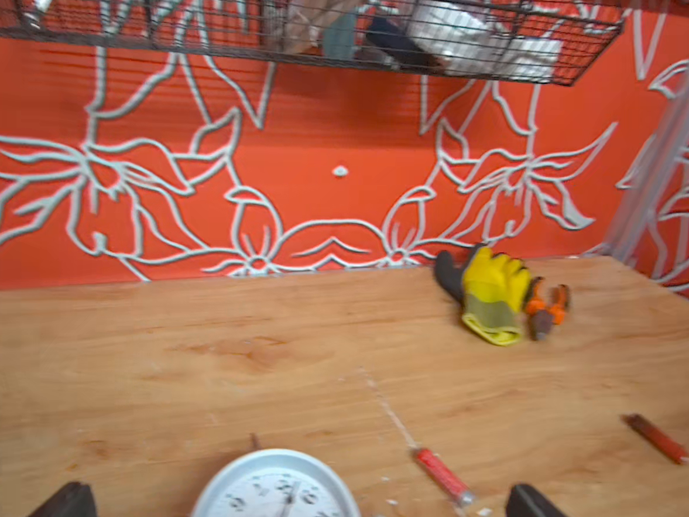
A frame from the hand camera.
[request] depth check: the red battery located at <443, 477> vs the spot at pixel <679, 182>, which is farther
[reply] The spot at pixel <679, 182>.
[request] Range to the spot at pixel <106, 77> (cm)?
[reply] Approximately 41.3 cm.
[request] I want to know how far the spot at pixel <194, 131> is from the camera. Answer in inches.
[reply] Approximately 18.6 in.
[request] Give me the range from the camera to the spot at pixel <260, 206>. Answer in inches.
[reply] Approximately 21.4 in.
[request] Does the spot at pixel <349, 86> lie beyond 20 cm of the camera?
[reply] Yes.
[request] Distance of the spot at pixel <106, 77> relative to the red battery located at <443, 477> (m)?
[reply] Approximately 0.492 m.
